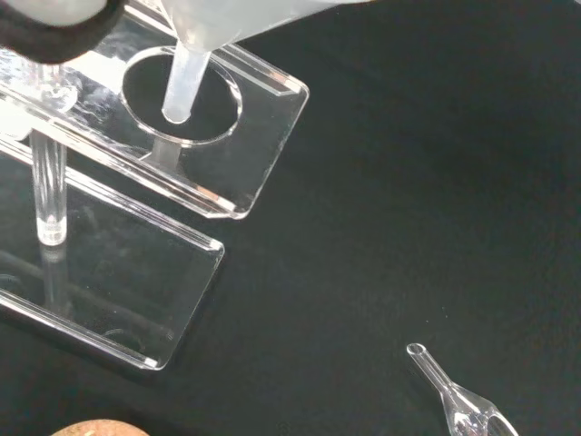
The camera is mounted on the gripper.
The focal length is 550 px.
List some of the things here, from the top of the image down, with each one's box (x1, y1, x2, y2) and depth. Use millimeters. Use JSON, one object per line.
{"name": "clear acrylic rack", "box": [0, 3, 309, 219], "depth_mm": 203}
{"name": "clear glass funnel", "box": [407, 343, 518, 436], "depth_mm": 371}

